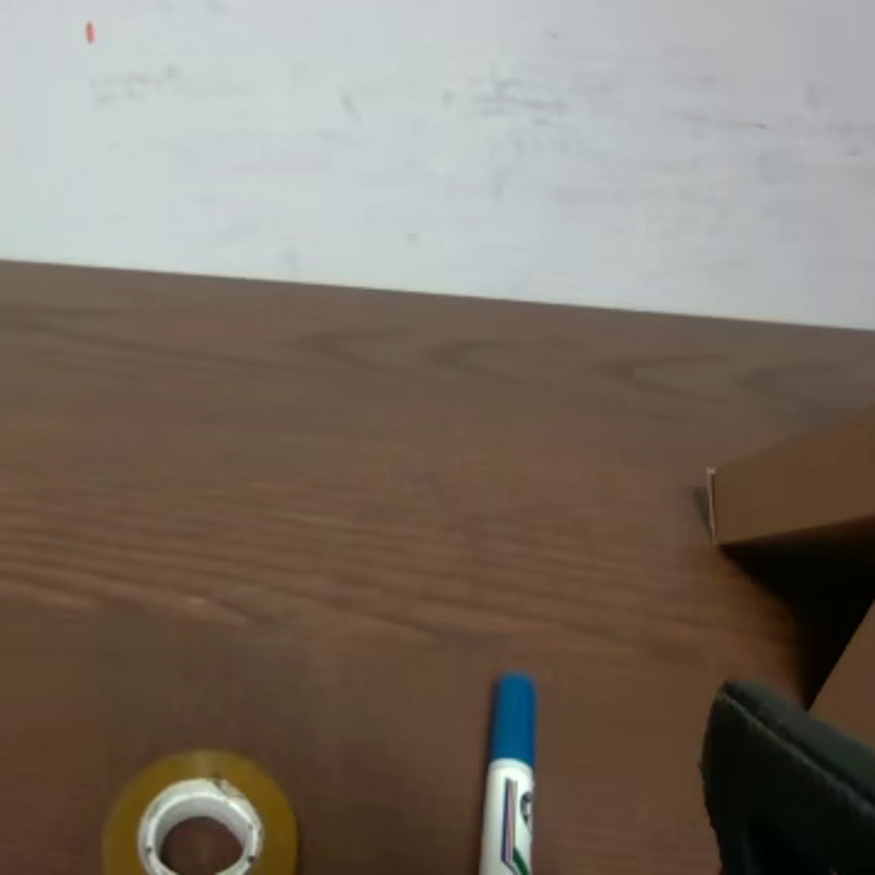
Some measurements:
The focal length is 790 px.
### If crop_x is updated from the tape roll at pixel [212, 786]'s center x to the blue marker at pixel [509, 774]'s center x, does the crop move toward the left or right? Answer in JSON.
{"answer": "right"}

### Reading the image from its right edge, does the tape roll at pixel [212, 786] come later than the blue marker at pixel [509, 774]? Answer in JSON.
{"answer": "yes"}

